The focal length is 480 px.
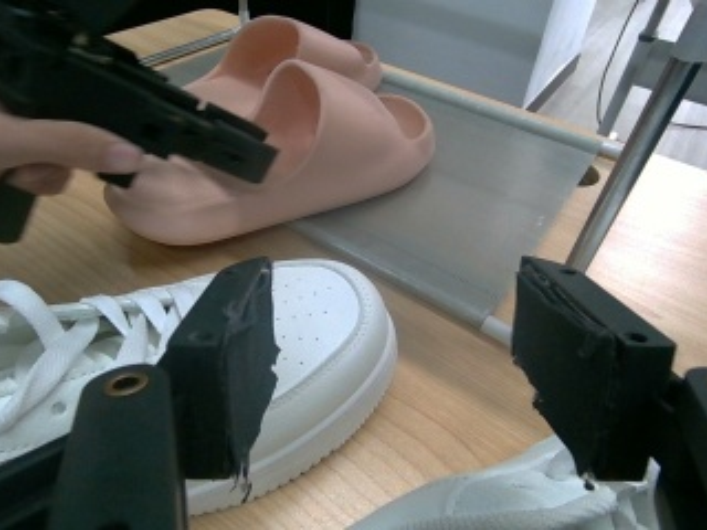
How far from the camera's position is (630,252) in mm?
338

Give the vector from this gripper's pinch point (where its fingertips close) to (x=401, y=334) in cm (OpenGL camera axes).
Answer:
(1.9, -3.3, -16.3)

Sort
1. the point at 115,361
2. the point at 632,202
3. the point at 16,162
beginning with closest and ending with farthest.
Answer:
the point at 115,361
the point at 16,162
the point at 632,202

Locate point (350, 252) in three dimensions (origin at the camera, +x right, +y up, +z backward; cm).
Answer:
(-0.2, 0.8, -31.4)

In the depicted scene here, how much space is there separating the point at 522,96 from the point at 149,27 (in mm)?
1412

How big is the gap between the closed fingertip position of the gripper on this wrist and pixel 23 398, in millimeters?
106

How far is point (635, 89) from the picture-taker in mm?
1956

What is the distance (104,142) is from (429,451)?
0.663 ft

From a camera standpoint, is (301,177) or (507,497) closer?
(507,497)

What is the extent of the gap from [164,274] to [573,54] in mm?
2263

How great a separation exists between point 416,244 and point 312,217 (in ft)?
0.249

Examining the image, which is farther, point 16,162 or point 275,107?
point 275,107

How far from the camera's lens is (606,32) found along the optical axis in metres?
2.585

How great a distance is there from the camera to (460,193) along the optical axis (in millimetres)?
375

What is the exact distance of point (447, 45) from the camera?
1722mm

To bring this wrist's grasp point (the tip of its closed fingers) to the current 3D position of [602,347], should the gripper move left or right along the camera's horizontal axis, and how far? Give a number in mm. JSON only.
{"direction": "right", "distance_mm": 29}

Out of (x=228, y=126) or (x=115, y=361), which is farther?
(x=228, y=126)

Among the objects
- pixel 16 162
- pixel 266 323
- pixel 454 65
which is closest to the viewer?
pixel 266 323

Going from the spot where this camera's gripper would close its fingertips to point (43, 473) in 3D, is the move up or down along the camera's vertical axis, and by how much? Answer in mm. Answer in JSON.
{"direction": "down", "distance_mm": 20}

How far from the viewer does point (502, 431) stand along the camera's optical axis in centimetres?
23.6

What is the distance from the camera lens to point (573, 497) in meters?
0.115

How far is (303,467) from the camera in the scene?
210 mm

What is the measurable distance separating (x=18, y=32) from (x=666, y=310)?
1.201 ft

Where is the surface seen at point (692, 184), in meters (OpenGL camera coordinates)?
(0.288, 0.069, -0.405)

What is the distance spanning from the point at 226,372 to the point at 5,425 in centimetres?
10.0

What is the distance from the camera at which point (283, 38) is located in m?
0.425

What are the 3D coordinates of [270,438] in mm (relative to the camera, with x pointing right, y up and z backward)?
(-33, -68, -188)
